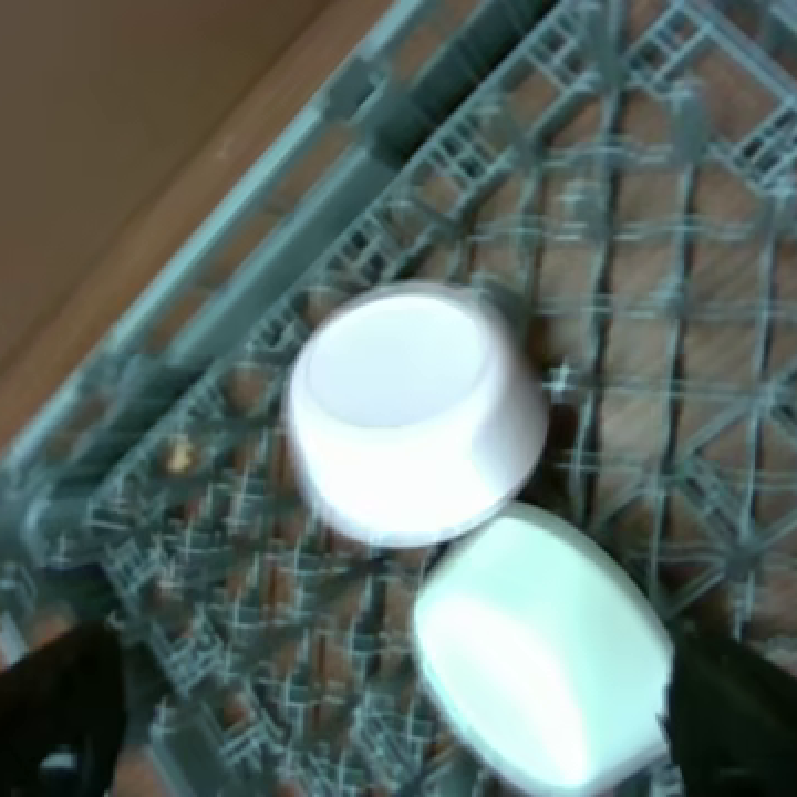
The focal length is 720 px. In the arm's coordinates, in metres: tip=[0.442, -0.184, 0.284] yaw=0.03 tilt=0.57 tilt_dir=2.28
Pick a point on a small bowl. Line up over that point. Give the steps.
Small bowl: pixel (417, 410)
Going straight down, the gripper lands at: (611, 471)
Error right in the image ≈ -0.066 m
Error up in the image ≈ 0.031 m
Image right, in the arm's axes = (cos(yaw), sin(yaw)) = (cos(0.03), sin(0.03)) = (1.000, 0.030)
Image up, in the arm's axes = (-sin(yaw), cos(yaw)) = (-0.030, 1.000)
Move = error right * image right + error up * image up = -0.066 * (1.000, 0.030) + 0.031 * (-0.030, 1.000) = (-0.067, 0.029) m
Target = tip + move = (0.442, -0.184) + (-0.067, 0.029) = (0.375, -0.155) m
Length of the move = sqrt((-0.067)^2 + 0.029^2) = 0.073 m
Lined up already (within 0.02 m)? 0.073 >= 0.02, so no
